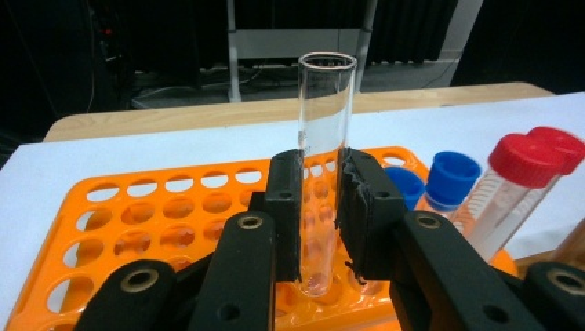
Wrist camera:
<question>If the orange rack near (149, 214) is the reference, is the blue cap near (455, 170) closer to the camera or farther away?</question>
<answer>closer</answer>
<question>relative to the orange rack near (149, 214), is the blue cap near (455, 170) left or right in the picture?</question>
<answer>right</answer>
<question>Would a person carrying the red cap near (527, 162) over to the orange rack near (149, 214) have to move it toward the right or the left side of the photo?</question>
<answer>left</answer>
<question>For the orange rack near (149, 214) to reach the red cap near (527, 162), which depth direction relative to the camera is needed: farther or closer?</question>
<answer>closer</answer>
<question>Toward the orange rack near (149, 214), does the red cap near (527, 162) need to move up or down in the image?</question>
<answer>down</answer>
